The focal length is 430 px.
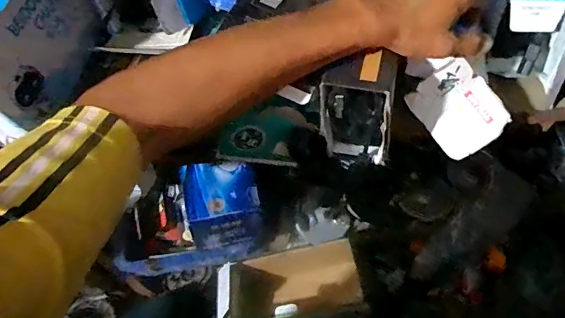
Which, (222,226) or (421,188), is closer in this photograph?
(222,226)

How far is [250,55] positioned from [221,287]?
1.866 ft

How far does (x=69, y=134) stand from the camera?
30.5 centimetres

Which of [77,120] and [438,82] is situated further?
[438,82]

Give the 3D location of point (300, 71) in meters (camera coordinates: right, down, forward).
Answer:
(0.017, -0.080, 0.392)

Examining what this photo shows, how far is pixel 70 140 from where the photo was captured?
302 millimetres

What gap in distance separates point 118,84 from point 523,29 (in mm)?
443

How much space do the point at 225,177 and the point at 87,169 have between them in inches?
14.81

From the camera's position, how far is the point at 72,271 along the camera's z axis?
0.954 ft

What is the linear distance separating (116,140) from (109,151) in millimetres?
11

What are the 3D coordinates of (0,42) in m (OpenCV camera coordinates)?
(-0.286, -0.119, 0.435)

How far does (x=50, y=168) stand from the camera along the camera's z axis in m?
0.283

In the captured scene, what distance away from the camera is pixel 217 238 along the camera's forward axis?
2.323 feet

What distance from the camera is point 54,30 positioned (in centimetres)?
50.0

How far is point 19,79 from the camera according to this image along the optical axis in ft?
1.499

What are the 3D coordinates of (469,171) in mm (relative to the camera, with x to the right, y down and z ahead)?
(356, 23, 814)

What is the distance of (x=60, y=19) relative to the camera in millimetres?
509

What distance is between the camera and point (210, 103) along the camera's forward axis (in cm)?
36.0

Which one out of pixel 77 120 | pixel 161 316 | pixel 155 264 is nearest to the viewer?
pixel 77 120

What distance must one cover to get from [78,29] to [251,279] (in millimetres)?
549

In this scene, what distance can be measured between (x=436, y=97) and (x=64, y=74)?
1.430ft

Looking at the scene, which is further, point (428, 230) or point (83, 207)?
point (428, 230)

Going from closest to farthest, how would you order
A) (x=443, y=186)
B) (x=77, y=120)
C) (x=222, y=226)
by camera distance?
1. (x=77, y=120)
2. (x=222, y=226)
3. (x=443, y=186)
